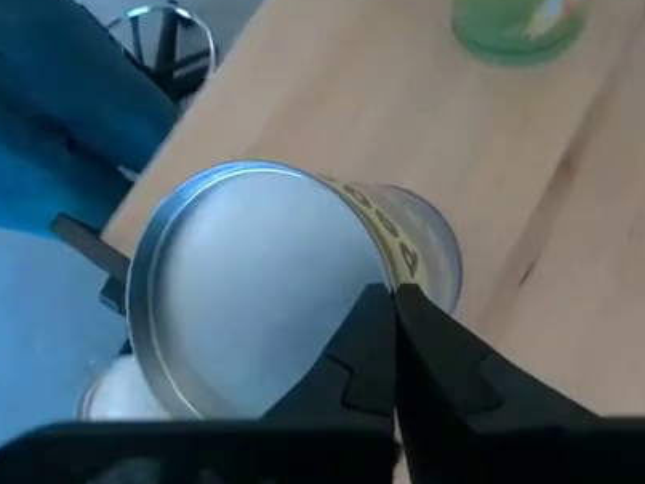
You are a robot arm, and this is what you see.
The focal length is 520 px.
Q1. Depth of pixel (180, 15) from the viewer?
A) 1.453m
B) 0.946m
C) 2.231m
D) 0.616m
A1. A)

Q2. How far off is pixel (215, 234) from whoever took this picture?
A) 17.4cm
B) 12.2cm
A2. B)

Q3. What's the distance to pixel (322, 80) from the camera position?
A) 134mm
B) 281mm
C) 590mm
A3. B)

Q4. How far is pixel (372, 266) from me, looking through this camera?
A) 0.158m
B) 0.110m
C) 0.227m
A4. B)

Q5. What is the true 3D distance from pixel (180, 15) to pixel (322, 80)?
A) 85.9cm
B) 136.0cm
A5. B)

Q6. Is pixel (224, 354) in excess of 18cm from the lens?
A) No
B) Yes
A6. A)

